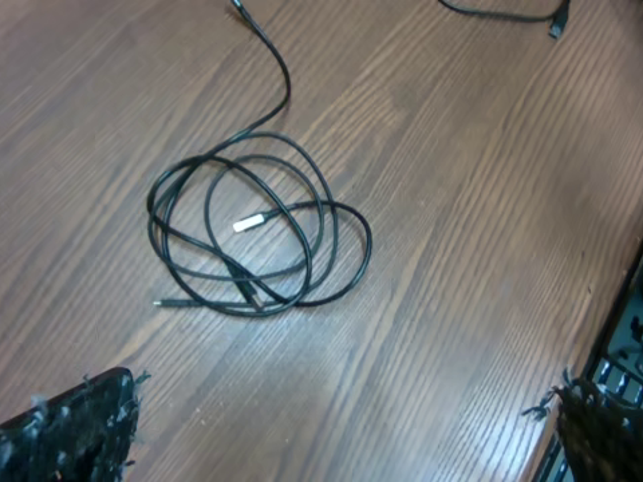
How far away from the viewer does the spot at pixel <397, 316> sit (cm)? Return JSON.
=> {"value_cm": 41.2}
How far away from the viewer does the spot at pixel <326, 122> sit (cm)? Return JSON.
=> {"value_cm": 46.1}
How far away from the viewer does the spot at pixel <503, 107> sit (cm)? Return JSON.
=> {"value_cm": 48.6}
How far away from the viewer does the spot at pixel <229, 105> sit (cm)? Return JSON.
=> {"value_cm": 45.6}
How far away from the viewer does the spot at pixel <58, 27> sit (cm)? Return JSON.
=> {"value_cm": 46.3}
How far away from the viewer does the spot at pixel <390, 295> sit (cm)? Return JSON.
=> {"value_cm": 41.7}
